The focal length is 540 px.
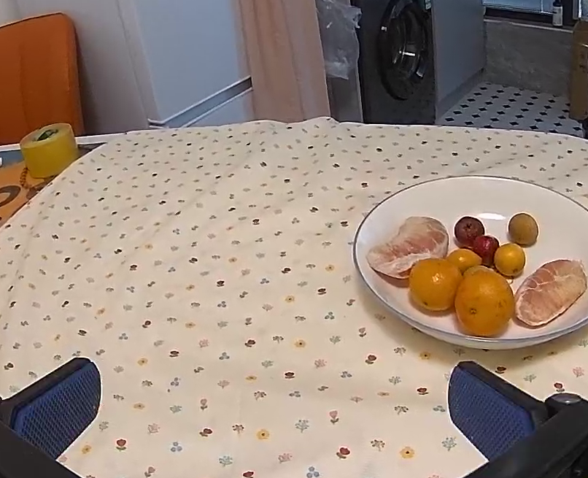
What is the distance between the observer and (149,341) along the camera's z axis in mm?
404

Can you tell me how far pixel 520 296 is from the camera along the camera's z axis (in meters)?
0.358

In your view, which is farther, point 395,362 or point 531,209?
point 531,209

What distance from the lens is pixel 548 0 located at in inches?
96.15

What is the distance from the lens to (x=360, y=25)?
1.723 meters

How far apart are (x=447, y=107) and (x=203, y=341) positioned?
2339mm

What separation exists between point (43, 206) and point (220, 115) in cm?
82.8

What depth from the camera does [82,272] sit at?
485mm

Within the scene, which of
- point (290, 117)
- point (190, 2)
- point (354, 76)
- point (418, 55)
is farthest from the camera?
point (418, 55)

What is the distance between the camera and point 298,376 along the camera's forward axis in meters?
0.360

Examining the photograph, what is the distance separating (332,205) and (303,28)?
1.037 meters

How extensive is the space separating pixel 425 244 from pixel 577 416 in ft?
1.109

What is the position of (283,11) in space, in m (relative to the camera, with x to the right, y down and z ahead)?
(-0.024, -0.600, 1.352)

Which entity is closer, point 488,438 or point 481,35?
point 488,438

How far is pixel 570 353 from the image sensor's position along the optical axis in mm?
326

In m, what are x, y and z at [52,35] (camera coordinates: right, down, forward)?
(-0.584, -0.495, 1.165)

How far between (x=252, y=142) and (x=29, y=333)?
0.372m

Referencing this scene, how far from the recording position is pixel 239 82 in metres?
1.401

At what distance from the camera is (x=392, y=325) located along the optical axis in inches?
15.06

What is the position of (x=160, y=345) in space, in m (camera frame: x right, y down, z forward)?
(-0.101, 0.081, 0.398)

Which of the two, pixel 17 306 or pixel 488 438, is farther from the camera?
pixel 17 306

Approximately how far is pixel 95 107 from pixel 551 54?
2.259 metres

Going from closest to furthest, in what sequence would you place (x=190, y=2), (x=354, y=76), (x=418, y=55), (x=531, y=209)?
(x=531, y=209) → (x=190, y=2) → (x=354, y=76) → (x=418, y=55)
